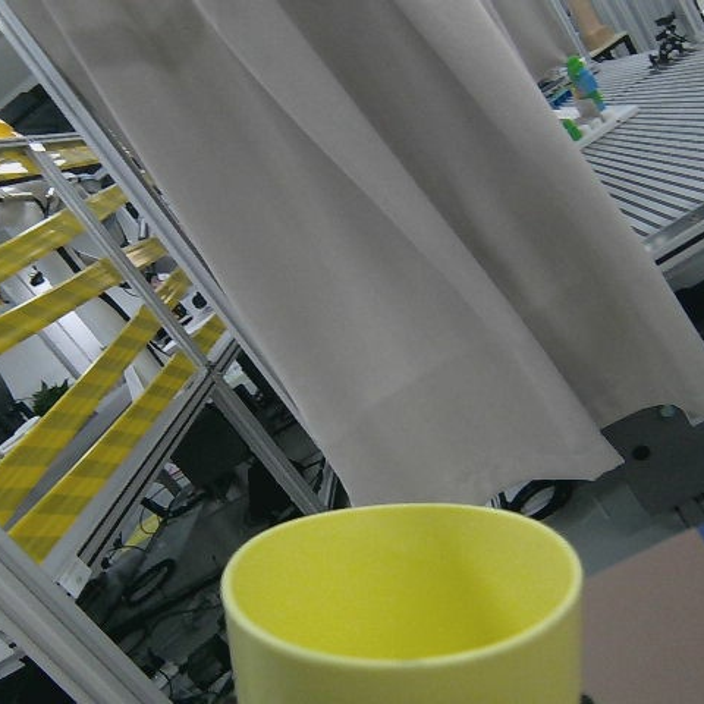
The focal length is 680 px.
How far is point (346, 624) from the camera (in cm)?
15.9
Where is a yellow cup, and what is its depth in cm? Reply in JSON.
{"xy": [417, 602], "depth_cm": 16.0}
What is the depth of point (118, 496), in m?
1.542
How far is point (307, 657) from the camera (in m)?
0.109
